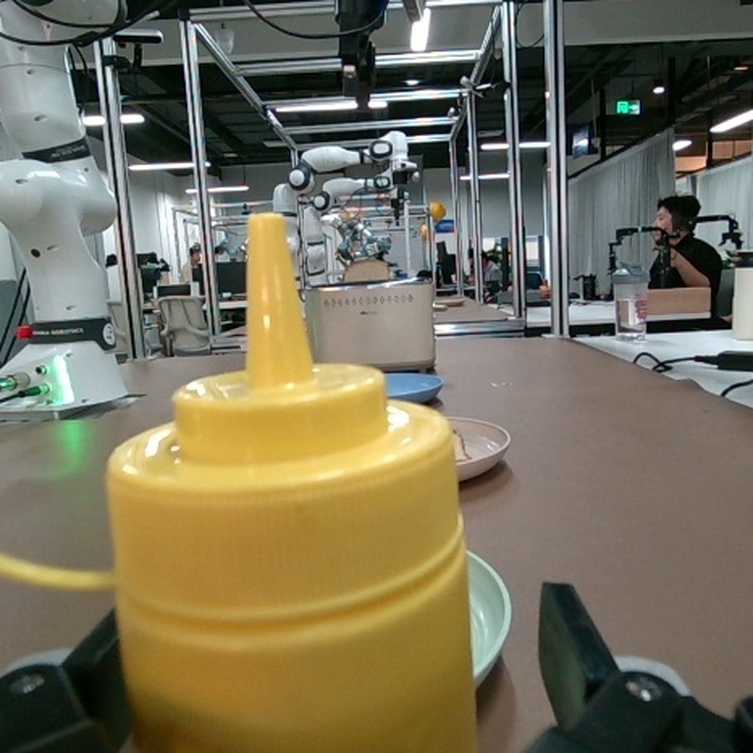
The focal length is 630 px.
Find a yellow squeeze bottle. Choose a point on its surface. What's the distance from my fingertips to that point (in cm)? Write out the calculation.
Where the fingertips would meet: pixel (362, 595), depth ≈ 16.4 cm
Yellow squeeze bottle: pixel (293, 603), depth ≈ 8.7 cm
Forward = object depth - fingertip depth = 8.7 - 16.4 = -7.7 cm
Right of the fingertips ≈ -0.5 cm
Down from the fingertips ≈ -2.7 cm
Total distance = √(forward² + right² + down²) = √((-7.7)² + (-0.5)² + (-2.7)²) = 8.2 cm
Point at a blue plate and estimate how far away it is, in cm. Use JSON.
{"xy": [416, 388], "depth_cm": 98.6}
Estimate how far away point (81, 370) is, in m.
0.997
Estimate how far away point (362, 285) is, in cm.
118.6
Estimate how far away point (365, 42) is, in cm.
86.2
